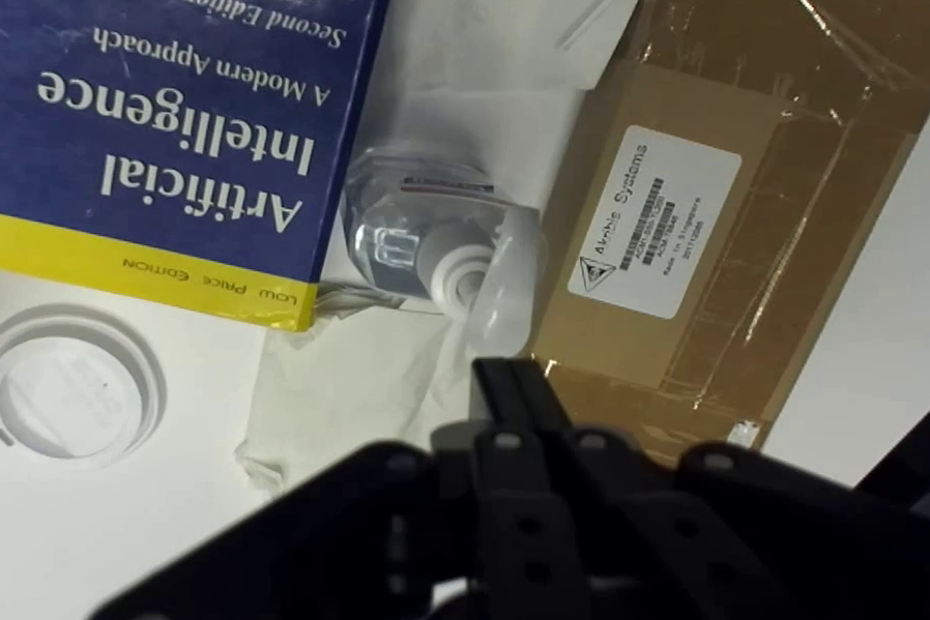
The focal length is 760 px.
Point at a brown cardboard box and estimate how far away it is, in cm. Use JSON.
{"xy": [721, 253], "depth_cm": 33.9}
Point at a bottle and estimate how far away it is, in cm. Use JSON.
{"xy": [385, 236], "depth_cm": 27.8}
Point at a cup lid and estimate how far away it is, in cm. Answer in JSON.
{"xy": [71, 385], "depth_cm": 37.6}
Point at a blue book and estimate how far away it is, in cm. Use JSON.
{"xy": [111, 126], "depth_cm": 30.4}
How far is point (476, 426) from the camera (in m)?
0.147
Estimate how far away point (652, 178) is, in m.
0.328
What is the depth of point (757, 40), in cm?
30.5
